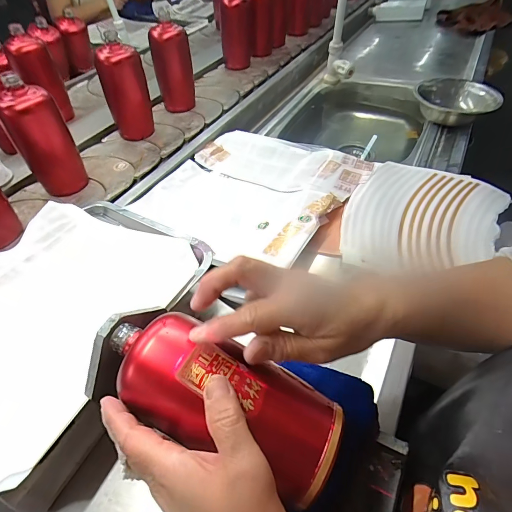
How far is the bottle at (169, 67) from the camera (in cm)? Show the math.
Edge pixels: (165, 21), (181, 112)
Actual size ≈ 21.4 cm
Apparent size = √((181 - 165)² + (112 - 21)²) = 92 px
Focal length ≈ 330 px
Depth = focal length × actual size / apparent size = 330 × 21.4 / 92 = 76.8 cm
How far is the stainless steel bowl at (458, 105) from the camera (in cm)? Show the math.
Edge pixels: (414, 96), (503, 96)
Actual size ≈ 18.9 cm
Apparent size = 503 - 414 = 89 px
Depth = focal length × actual size / apparent size = 330 × 18.9 / 89 = 70.1 cm
